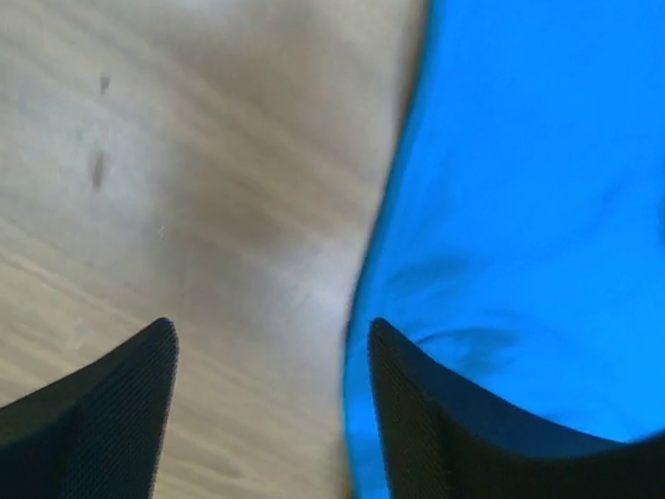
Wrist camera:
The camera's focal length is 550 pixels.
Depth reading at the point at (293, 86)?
Approximately 163 millimetres.

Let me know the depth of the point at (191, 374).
Roughly 195 millimetres from the viewpoint.

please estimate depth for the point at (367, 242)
Roughly 185 millimetres.

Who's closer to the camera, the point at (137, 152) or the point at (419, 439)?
Pretty sure it's the point at (419, 439).

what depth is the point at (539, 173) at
Roughly 184 millimetres.

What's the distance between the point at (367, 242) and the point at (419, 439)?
Around 100 millimetres, point to point.

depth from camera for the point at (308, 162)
The depth is 172 millimetres.

